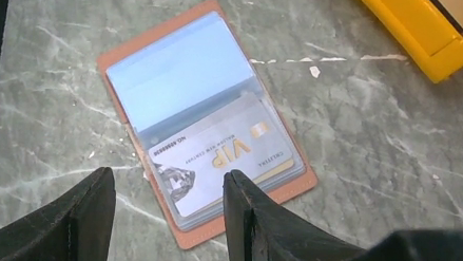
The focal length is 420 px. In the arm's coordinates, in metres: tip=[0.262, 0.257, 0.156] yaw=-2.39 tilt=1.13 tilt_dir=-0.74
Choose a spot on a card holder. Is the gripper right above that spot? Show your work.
Card holder: at (203, 125)
Where the gripper would land: (214, 199)
Offset right in the image ≈ -0.007 m
Offset up in the image ≈ 0.052 m
Image right, in the arm's axes = (cos(yaw), sin(yaw)) = (cos(-2.39), sin(-2.39)) = (-0.731, -0.683)
Image up, in the arm's axes = (-sin(yaw), cos(yaw)) = (0.683, -0.731)
Move = offset right * image right + offset up * image up = -0.007 * (-0.731, -0.683) + 0.052 * (0.683, -0.731) = (0.041, -0.033) m
Goal = tip + move = (0.262, 0.257) + (0.041, -0.033) = (0.303, 0.224) m
Length of the move = sqrt(0.041^2 + (-0.033)^2) = 0.053 m
Lined up (within 0.02 m)? 0.053 >= 0.02, so no
